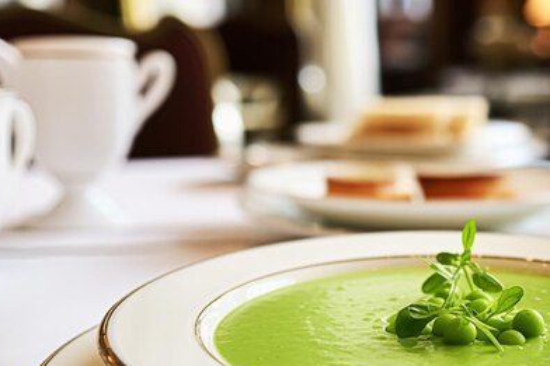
[request] how wide the microgreen garnish is?
[reply] 5 cm
[request] Which is farther out, the microgreen garnish or the cup handle at <153, 83>?
[reply] The cup handle
[request] How far apart, point to point, are the cup handle at <153, 83> and the microgreen garnish at <466, 303>?
[reply] 33 cm
